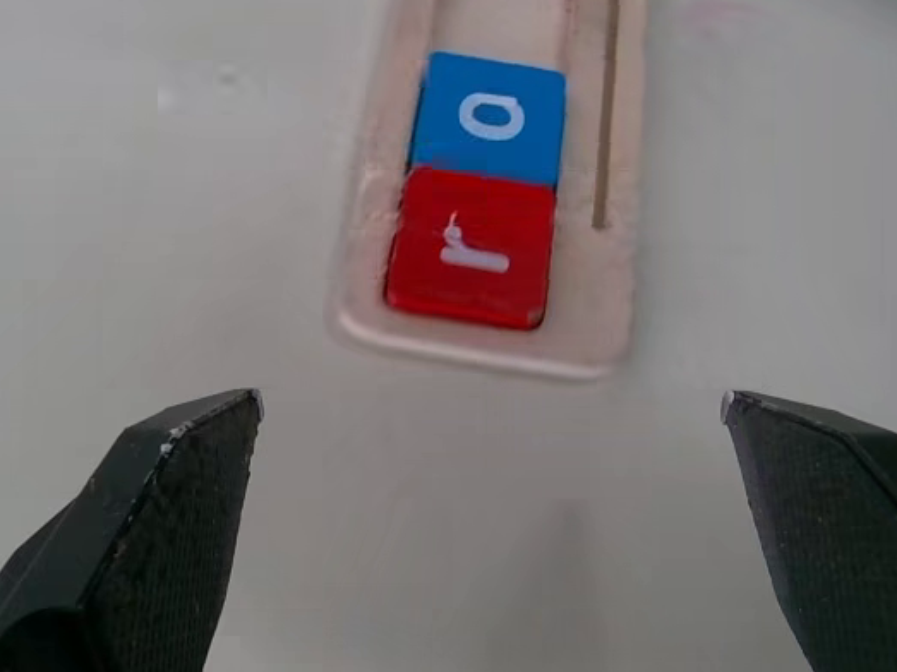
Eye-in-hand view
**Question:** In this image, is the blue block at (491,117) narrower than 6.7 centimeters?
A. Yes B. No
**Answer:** A

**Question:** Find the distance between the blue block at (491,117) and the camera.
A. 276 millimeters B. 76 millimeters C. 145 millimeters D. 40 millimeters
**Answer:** C

